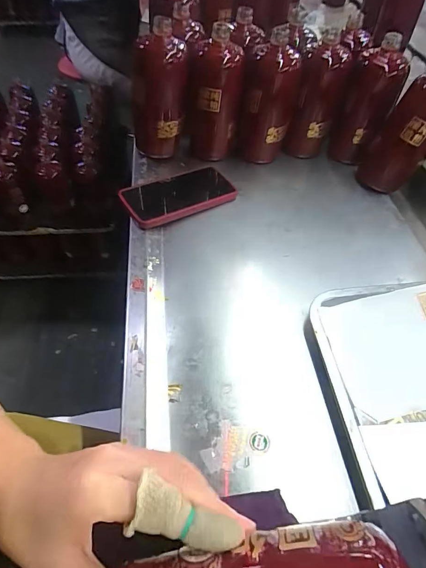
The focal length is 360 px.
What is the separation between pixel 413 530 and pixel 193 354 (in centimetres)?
22.9

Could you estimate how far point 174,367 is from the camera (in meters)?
0.380

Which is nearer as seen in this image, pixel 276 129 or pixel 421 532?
pixel 421 532

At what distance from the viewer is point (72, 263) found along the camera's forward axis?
4.021 feet

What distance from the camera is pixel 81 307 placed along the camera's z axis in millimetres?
1267

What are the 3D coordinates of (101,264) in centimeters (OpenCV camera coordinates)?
(-37.8, -6.8, 123.0)

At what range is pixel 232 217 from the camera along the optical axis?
55.1 cm

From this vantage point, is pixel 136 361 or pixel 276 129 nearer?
pixel 136 361

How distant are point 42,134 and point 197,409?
102.1 cm

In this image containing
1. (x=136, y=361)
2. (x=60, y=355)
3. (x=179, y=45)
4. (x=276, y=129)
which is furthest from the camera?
(x=60, y=355)

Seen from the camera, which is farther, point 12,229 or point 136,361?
point 12,229

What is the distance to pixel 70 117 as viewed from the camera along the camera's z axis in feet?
3.872

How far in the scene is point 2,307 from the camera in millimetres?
1201

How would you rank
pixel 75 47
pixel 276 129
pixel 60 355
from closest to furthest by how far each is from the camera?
pixel 276 129
pixel 60 355
pixel 75 47

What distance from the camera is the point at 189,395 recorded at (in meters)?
0.362

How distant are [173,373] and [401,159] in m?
0.489

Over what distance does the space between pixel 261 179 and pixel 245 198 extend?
6.9cm

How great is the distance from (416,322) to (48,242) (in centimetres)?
111.4

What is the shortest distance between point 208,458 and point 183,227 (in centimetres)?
30.8

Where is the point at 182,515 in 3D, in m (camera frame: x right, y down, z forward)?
(-0.017, 0.129, 0.204)

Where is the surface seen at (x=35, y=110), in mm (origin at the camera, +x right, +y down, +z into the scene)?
(-585, -569, 1175)

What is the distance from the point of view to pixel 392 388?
14.91 inches

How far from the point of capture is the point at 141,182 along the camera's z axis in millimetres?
563
